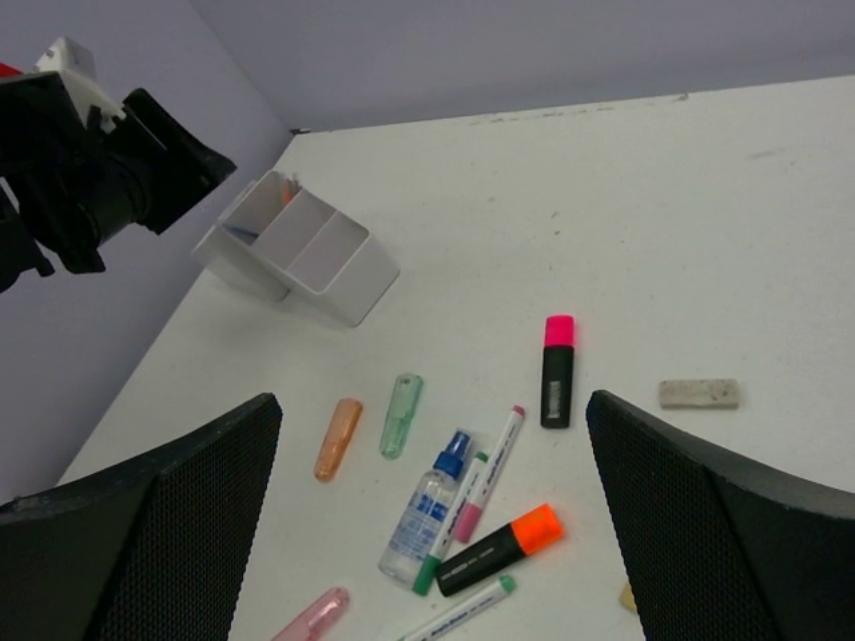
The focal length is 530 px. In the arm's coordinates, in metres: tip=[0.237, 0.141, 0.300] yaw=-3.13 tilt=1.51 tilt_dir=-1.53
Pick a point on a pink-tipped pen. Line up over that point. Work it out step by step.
Pink-tipped pen: at (488, 474)
Going straight down, the gripper lands at: (620, 577)
Error right in the picture ≈ -0.089 m
Error up in the picture ≈ 0.084 m
Picture right, in the arm's axes = (cos(yaw), sin(yaw)) = (cos(-3.13), sin(-3.13)) = (-1.000, -0.012)
Picture up, in the arm's axes = (-sin(yaw), cos(yaw)) = (0.012, -1.000)
Move = error right × picture right + error up × picture up = -0.089 × (-1.000, -0.012) + 0.084 × (0.012, -1.000) = (0.090, -0.083) m
New position = tip + move = (0.237, 0.141) + (0.090, -0.083) = (0.327, 0.058) m
Length of the move = √(0.090² + (-0.083)²) = 0.122 m
Lined up before moving (within 0.02 m)? 0.122 ≥ 0.02, so no
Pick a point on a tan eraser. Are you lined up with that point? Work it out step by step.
Tan eraser: at (698, 394)
Going straight down, the gripper lands at: (620, 577)
Error right in the picture ≈ 0.082 m
Error up in the picture ≈ 0.118 m
Picture right, in the arm's axes = (cos(yaw), sin(yaw)) = (cos(-3.13), sin(-3.13)) = (-1.000, -0.012)
Picture up, in the arm's axes = (-sin(yaw), cos(yaw)) = (0.012, -1.000)
Move = error right × picture right + error up × picture up = 0.082 × (-1.000, -0.012) + 0.118 × (0.012, -1.000) = (-0.081, -0.119) m
New position = tip + move = (0.237, 0.141) + (-0.081, -0.119) = (0.156, 0.022) m
Length of the move = √((-0.081)² + (-0.119)²) = 0.144 m
Lined up (within 0.02 m)? 0.144 ≥ 0.02, so no
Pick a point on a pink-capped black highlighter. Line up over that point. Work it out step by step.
Pink-capped black highlighter: at (557, 367)
Going straight down, the gripper lands at: (620, 577)
Error right in the picture ≈ -0.018 m
Error up in the picture ≈ 0.165 m
Picture right, in the arm's axes = (cos(yaw), sin(yaw)) = (cos(-3.13), sin(-3.13)) = (-1.000, -0.012)
Picture up, in the arm's axes = (-sin(yaw), cos(yaw)) = (0.012, -1.000)
Move = error right × picture right + error up × picture up = -0.018 × (-1.000, -0.012) + 0.165 × (0.012, -1.000) = (0.020, -0.165) m
New position = tip + move = (0.237, 0.141) + (0.020, -0.165) = (0.257, -0.024) m
Length of the move = √(0.020² + (-0.165)²) = 0.166 m
Lined up before moving (within 0.02 m)? 0.166 ≥ 0.02, so no
